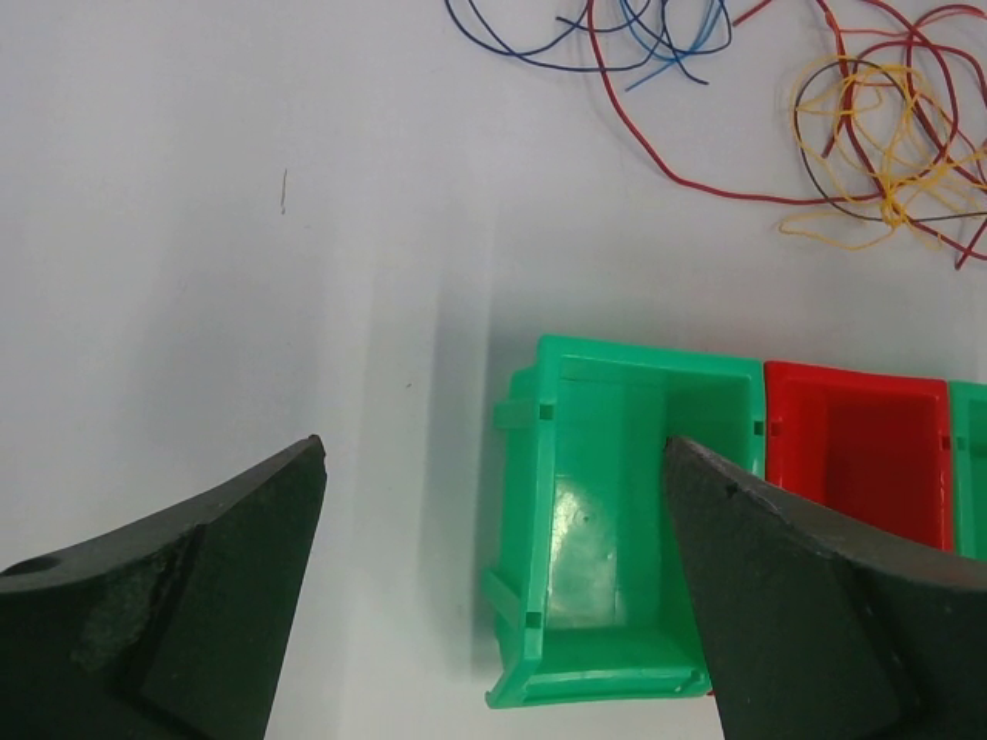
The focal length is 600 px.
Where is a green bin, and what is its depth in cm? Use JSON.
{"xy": [588, 592], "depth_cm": 34.3}
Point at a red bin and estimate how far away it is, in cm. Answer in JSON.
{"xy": [858, 440], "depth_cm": 37.0}
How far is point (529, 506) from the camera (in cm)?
26.3
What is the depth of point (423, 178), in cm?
34.3
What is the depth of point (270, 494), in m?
0.114
